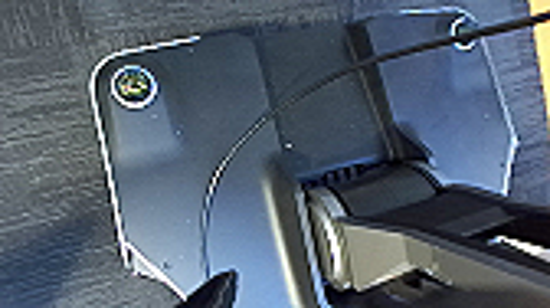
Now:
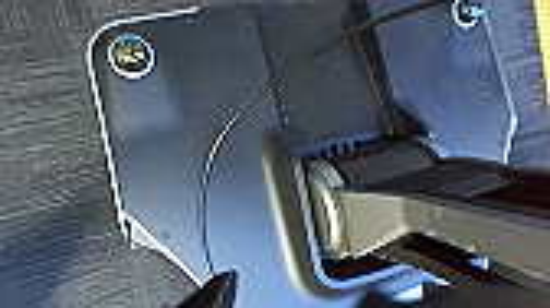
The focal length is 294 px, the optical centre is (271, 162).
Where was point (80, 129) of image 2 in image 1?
[80, 142]
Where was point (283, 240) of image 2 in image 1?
[283, 267]
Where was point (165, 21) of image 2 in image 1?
[167, 50]
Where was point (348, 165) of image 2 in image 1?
[349, 193]
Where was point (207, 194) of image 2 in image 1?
[210, 221]
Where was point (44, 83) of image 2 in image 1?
[45, 96]
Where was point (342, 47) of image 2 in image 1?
[342, 70]
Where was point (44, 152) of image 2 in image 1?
[44, 165]
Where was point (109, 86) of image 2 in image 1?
[112, 116]
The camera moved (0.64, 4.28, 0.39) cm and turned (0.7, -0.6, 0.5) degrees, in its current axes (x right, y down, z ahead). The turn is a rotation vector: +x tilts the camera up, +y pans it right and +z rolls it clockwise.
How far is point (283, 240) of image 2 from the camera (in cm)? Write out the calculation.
In image 1: (283, 267)
Lens distortion: small
Without the rotation = (283, 267) rotated by (-0.7, 0.6, -0.5) degrees = (287, 271)
Disparity in y = 271 - 240 = 31 px
Pixels from centre = 271 - 162 = 109 px
Depth = (focal length × move down - pixels from centre × move ahead) / disparity = (294 × 4.28 - 109 × 0.39) / 31 = (1258.32 - 42.51) / 31 = 1215.81 / 31 = 39.2 cm
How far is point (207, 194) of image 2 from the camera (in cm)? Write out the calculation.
In image 1: (210, 221)
Lens distortion: small
Without the rotation = (210, 221) rotated by (-0.7, 0.6, -0.5) degrees = (214, 225)
Disparity in y = 225 - 194 = 31 px
Pixels from centre = 225 - 162 = 63 px
Depth = (focal length × move down - pixels from centre × move ahead) / disparity = (294 × 4.28 - 63 × 0.39) / 31 = (1258.32 - 24.57) / 31 = 1233.75 / 31 = 39.8 cm
